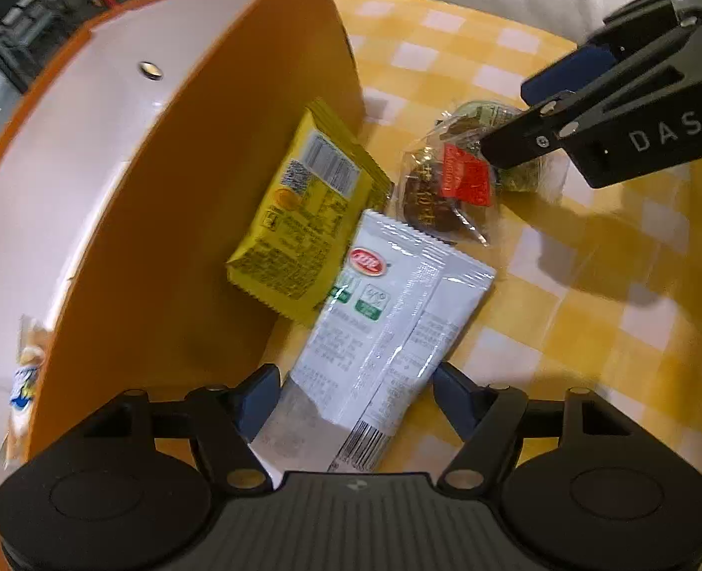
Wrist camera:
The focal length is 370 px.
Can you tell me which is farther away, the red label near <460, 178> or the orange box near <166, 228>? the red label
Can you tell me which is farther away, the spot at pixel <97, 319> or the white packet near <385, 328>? the white packet near <385, 328>
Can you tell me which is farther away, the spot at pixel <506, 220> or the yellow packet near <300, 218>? the spot at pixel <506, 220>
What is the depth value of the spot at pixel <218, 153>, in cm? about 11.8 centimeters
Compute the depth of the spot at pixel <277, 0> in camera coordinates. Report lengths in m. about 0.114 meters
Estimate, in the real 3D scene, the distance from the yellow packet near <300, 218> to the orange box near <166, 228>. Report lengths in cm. about 5.9 centimeters
